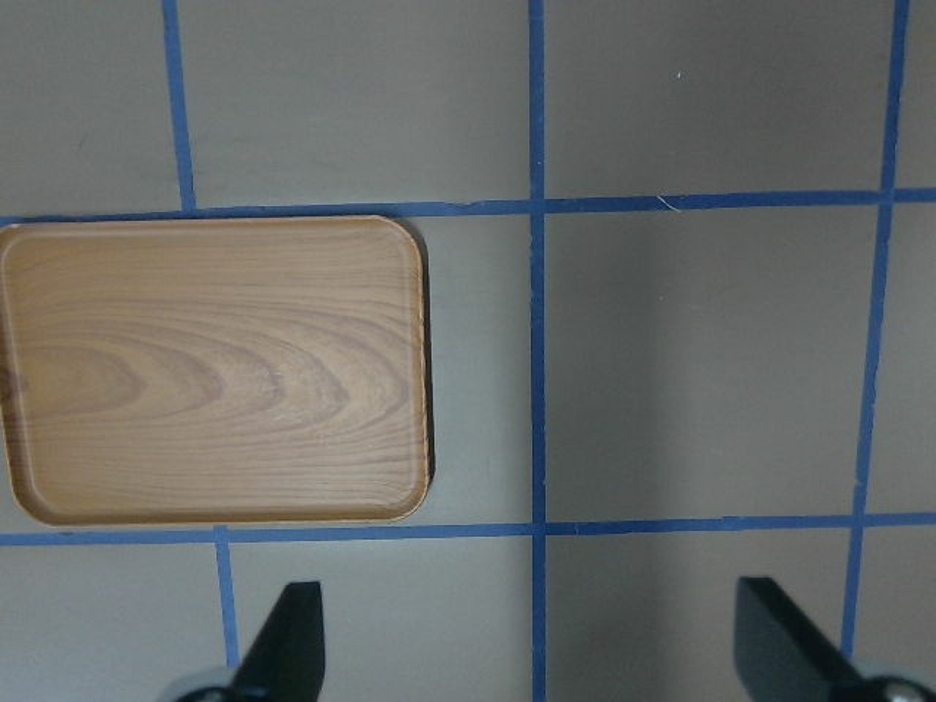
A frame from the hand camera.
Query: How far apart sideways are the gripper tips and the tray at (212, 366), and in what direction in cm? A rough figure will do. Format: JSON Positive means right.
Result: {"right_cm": -20}
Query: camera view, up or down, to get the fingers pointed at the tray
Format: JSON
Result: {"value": "up"}
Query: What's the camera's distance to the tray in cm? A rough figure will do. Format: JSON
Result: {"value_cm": 49}
